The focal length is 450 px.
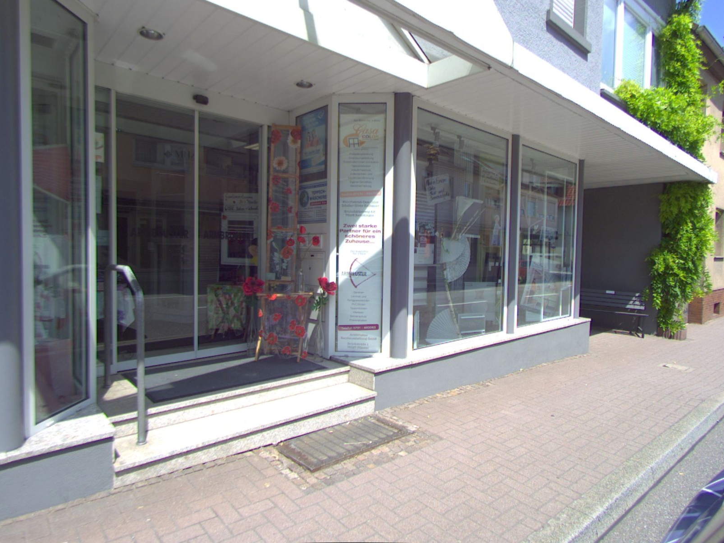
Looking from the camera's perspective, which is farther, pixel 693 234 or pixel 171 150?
pixel 693 234

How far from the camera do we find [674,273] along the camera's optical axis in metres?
8.97

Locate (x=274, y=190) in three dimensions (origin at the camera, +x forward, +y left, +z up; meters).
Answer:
(4.70, 0.92, 0.82)

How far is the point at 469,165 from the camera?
5967 millimetres

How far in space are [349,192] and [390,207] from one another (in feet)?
1.40

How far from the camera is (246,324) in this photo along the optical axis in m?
4.74

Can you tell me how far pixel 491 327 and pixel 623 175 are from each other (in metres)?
4.83

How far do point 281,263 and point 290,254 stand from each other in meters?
0.14

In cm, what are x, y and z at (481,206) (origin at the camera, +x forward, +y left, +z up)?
(636, -168, 89)

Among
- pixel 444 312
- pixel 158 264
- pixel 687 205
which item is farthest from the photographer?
pixel 687 205

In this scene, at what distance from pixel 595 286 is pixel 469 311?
5668 mm

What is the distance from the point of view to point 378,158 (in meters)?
4.29

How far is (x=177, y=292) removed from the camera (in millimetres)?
6587

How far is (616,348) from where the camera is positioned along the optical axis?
7.45 m

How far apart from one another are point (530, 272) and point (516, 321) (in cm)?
76

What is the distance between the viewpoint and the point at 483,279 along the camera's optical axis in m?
5.73

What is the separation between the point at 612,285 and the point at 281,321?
320 inches

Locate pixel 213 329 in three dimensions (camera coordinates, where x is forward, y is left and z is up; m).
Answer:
(5.16, 1.71, -0.64)

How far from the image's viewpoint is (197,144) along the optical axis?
13.6 ft

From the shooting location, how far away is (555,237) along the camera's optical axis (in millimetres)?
6972

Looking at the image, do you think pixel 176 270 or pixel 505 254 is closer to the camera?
pixel 505 254

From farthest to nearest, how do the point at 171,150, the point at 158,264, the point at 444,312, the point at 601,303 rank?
the point at 601,303
the point at 158,264
the point at 171,150
the point at 444,312
